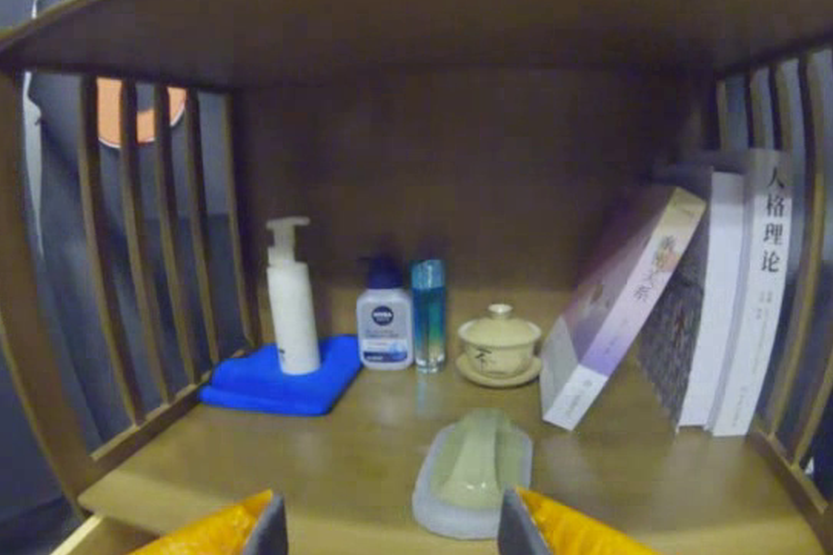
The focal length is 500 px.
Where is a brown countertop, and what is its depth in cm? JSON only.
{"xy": [352, 465], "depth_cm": 37.2}
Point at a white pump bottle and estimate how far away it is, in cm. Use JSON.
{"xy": [291, 299], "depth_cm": 50.0}
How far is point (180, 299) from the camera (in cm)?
45.8
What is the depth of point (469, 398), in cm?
47.3
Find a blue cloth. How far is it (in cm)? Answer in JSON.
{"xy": [282, 380], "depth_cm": 48.2}
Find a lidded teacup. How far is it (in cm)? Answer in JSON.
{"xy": [500, 346], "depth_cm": 46.4}
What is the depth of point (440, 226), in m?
0.52
